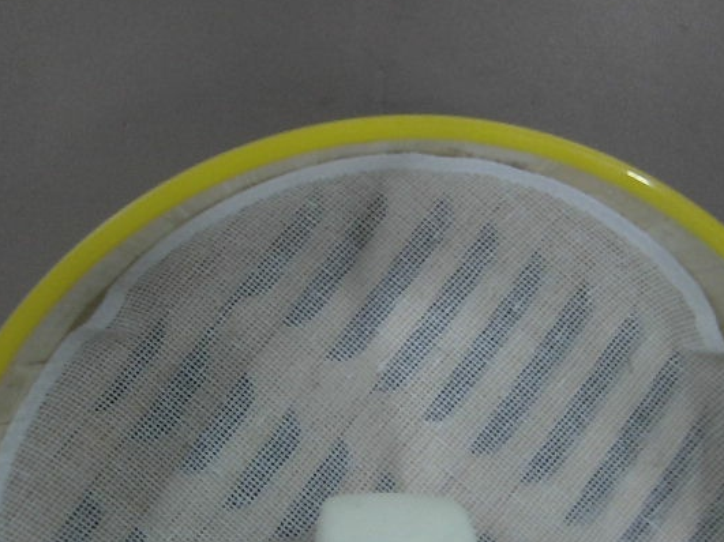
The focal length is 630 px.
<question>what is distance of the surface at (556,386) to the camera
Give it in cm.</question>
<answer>17.5</answer>
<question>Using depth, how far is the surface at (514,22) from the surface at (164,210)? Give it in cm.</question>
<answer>13.8</answer>
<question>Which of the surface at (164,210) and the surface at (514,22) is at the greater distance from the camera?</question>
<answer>surface at (514,22)</answer>
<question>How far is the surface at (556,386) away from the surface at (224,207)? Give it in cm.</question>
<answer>10.2</answer>
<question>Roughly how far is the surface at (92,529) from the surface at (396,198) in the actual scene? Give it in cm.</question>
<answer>11.6</answer>
